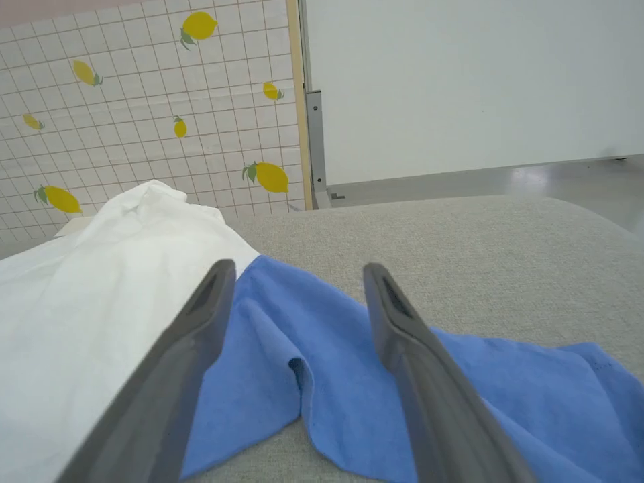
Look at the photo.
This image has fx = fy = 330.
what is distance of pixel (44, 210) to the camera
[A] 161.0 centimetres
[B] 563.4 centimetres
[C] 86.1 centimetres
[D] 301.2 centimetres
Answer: C
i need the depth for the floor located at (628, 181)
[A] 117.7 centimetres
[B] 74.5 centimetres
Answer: A
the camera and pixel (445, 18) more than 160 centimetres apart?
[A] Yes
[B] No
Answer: B
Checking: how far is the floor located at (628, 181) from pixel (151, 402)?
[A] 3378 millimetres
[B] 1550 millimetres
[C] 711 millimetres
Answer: B
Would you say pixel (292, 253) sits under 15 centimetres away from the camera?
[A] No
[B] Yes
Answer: A
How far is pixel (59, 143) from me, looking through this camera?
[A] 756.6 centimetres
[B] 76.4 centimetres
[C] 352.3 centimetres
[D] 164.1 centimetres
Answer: B
